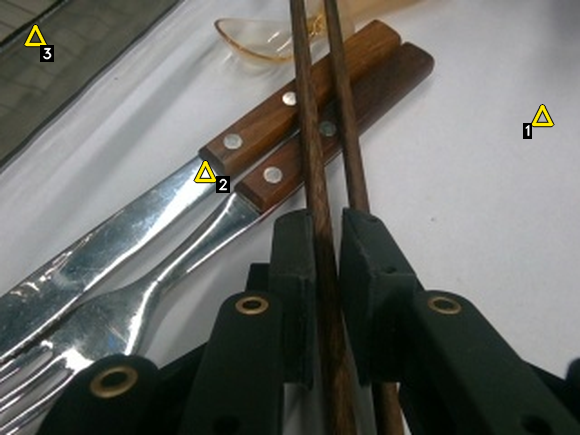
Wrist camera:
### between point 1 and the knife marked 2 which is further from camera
Point 1.

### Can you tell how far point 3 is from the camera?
112 mm.

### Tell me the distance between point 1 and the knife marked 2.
137 mm.

